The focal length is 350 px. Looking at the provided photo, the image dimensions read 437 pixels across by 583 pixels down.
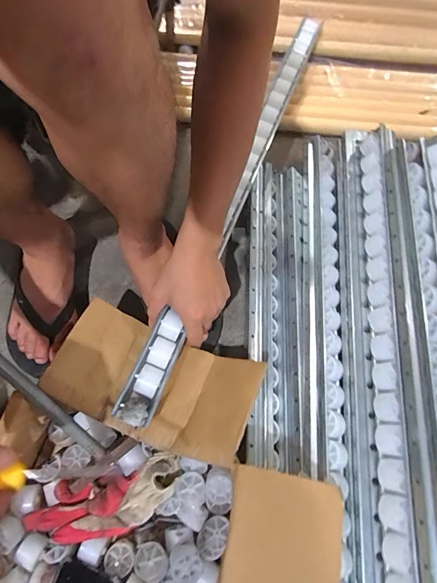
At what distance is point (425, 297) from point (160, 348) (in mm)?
321

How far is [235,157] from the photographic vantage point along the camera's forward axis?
37.1 cm

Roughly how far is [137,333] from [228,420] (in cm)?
16.5

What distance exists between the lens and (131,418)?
0.391m

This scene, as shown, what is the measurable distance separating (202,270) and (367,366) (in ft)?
0.810

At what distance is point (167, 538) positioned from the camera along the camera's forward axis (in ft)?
1.417

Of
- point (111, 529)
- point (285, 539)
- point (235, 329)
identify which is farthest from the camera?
point (235, 329)

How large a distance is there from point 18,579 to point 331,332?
487 millimetres

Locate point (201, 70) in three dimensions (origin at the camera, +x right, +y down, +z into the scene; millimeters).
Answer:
(-18, -228, 364)

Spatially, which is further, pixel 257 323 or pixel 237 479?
pixel 257 323

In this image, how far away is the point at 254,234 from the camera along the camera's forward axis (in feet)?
1.849

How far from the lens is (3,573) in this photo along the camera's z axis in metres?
0.410

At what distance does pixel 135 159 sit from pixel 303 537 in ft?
1.291

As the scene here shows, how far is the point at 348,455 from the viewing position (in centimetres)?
43.8

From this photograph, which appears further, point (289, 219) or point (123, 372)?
point (289, 219)

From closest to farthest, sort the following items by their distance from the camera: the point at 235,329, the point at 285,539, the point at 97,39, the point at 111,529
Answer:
the point at 97,39
the point at 285,539
the point at 111,529
the point at 235,329

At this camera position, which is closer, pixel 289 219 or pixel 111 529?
pixel 111 529

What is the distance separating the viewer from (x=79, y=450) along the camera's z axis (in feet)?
1.528

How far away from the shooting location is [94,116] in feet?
0.654

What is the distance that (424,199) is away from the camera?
1.496 feet

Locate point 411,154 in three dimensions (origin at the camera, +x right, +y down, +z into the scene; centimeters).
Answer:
(26.7, -18.9, 48.7)

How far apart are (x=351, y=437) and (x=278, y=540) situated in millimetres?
153

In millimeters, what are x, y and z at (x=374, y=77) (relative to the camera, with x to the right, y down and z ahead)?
(326, -448, 736)
